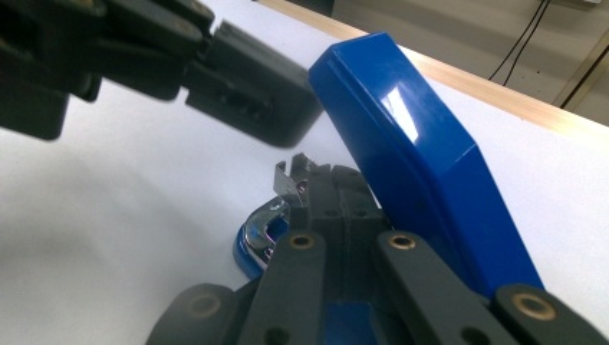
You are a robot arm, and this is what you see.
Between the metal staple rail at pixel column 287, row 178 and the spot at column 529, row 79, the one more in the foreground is the metal staple rail at pixel column 287, row 178.
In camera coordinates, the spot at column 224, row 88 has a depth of 3 inches.
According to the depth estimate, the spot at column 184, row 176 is 7 inches from the camera.
